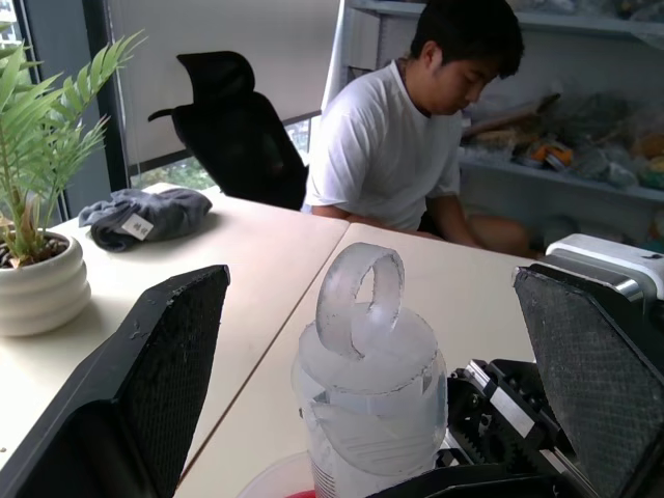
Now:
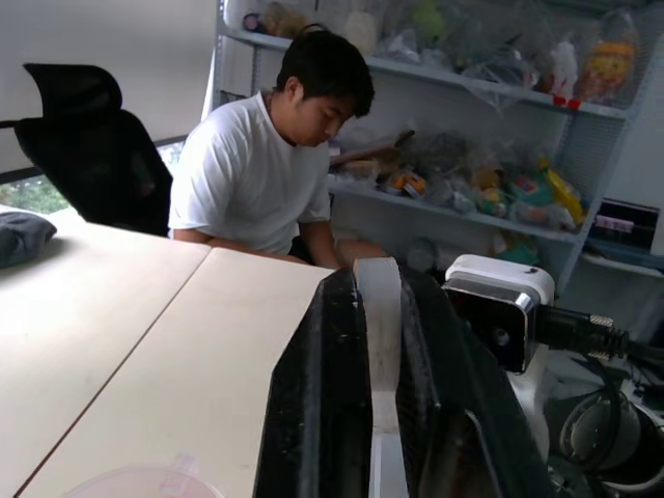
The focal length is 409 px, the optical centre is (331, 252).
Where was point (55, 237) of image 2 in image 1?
[210, 211]
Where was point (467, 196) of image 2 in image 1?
[626, 167]
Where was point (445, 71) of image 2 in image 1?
[607, 17]
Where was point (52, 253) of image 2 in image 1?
[209, 226]
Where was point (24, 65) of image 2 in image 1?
[177, 56]
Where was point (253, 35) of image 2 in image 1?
[382, 4]
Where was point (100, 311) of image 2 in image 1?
[254, 282]
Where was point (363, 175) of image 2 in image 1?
[498, 147]
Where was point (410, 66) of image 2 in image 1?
[561, 18]
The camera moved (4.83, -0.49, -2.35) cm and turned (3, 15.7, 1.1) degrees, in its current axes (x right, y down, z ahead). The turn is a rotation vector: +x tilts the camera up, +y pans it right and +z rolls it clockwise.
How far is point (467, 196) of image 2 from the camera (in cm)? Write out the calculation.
Same point in image 1: (626, 167)
Lens distortion: too large to triangulate
Depth: about 154.3 cm
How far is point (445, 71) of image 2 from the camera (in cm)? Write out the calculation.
Same point in image 1: (607, 17)
Lens distortion: too large to triangulate
Depth: about 139.0 cm
